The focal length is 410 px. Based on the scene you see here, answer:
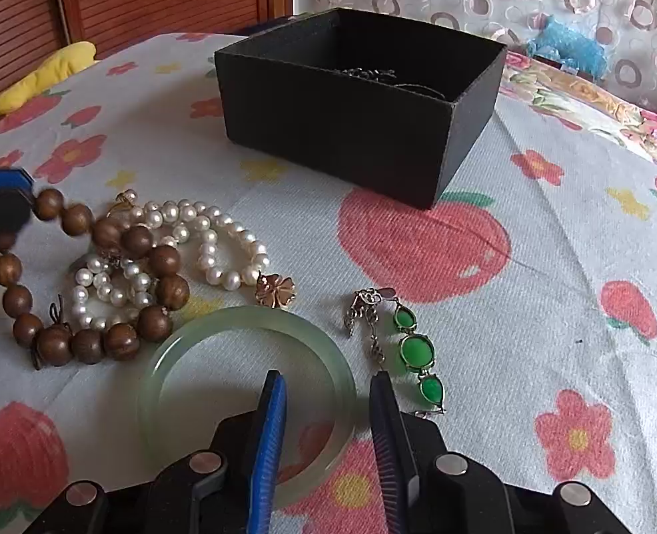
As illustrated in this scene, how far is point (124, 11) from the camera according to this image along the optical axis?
2.542 ft

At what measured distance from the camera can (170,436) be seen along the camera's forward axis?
0.117 meters

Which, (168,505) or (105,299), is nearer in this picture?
(168,505)

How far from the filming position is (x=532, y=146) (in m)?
0.239

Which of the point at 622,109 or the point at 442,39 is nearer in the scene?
the point at 442,39

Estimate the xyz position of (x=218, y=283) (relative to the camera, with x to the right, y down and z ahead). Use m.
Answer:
(-0.043, 0.006, 0.157)

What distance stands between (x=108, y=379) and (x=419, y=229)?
0.143 m

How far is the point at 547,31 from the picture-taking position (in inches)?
59.58

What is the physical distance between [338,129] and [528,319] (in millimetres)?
118

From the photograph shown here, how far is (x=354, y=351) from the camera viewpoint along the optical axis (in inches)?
5.50

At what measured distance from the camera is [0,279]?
12.0cm

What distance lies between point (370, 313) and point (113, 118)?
0.813 ft

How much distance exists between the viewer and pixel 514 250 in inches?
6.86

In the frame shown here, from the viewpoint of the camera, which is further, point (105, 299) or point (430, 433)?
point (105, 299)

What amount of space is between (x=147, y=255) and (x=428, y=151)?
4.77 inches

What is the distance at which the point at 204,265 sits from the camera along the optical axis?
0.525 ft

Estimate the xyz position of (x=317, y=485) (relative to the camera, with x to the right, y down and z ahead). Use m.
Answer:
(-0.003, 0.064, 0.108)
